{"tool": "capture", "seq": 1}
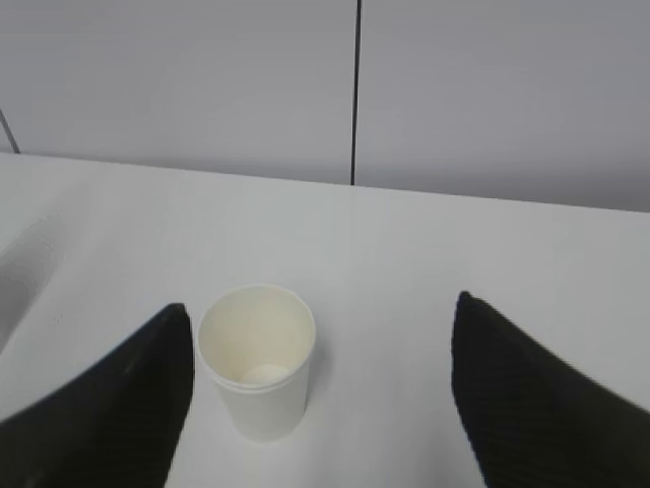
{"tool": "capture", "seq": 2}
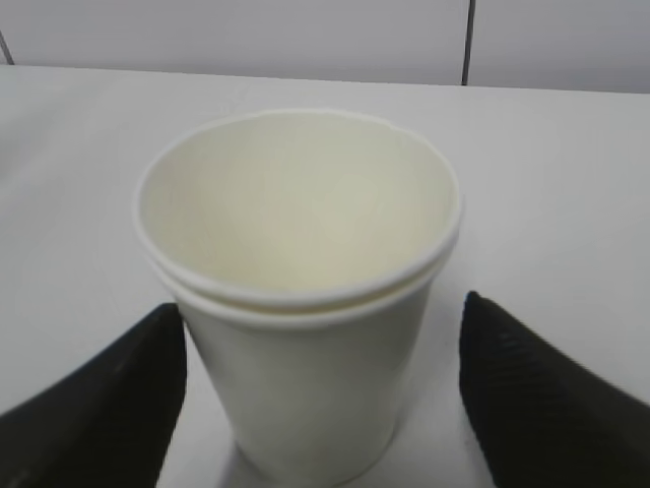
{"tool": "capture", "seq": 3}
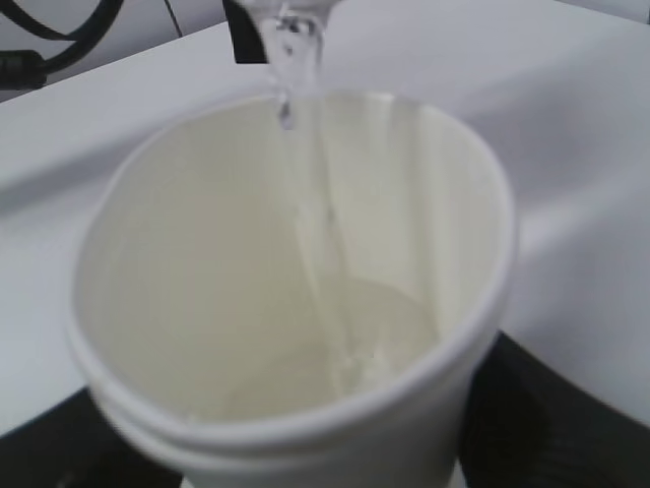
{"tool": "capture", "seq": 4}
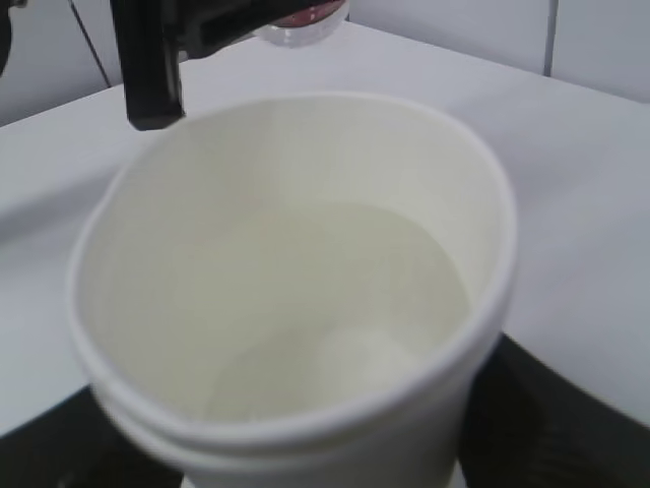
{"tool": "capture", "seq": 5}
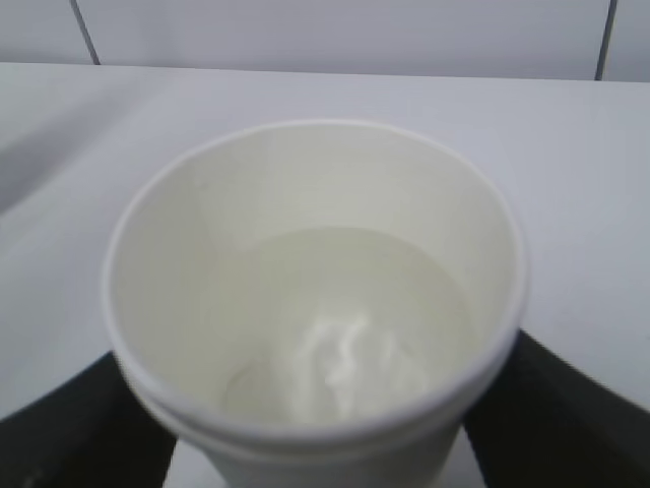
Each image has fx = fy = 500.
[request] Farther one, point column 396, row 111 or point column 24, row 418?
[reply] point column 396, row 111
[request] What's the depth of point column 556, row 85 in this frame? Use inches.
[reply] 12.2
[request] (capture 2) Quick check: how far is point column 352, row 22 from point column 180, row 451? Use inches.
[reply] 12.0
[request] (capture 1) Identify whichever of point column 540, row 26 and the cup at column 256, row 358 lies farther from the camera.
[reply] point column 540, row 26
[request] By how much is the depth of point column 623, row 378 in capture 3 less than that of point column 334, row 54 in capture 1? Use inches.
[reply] 11.0
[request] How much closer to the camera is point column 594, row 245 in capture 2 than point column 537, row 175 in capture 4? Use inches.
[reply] 4.2
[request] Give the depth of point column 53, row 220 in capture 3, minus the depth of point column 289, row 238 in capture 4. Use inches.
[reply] 9.9
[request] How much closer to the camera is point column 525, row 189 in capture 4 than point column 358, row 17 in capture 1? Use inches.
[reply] 5.1
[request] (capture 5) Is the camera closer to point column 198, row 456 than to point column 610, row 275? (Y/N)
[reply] Y.
